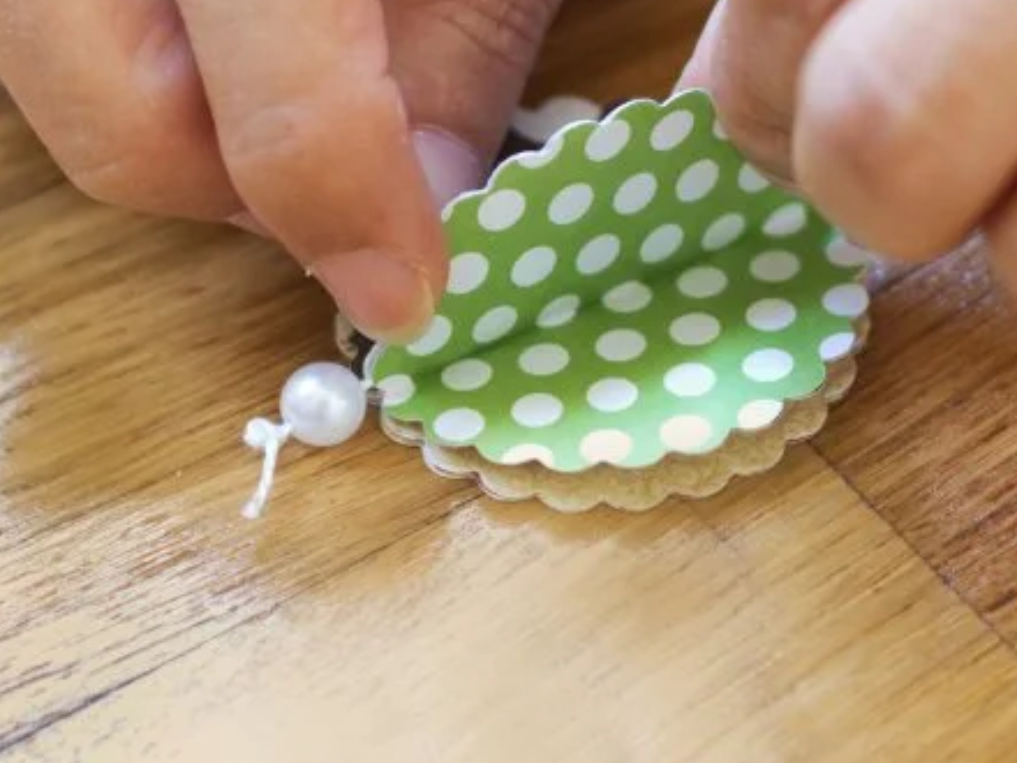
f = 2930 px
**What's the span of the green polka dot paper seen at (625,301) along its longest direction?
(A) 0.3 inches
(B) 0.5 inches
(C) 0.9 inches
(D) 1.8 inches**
D

